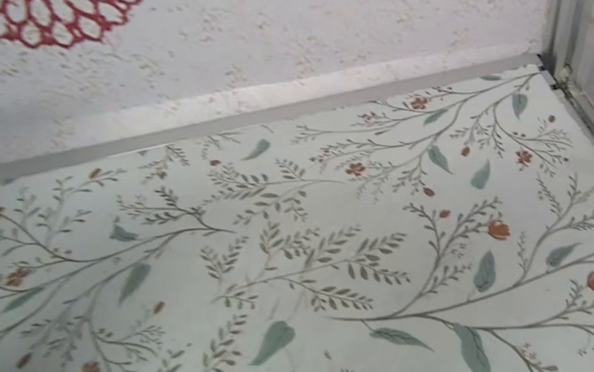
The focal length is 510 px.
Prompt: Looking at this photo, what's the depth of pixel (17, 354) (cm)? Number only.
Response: 39.5

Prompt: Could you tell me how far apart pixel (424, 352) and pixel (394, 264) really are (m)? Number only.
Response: 0.063

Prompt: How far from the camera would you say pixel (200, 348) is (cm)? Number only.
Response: 36.6

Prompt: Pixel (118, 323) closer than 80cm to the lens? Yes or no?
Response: yes

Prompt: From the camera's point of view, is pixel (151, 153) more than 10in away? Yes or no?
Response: yes

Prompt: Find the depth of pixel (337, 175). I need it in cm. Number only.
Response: 43.0

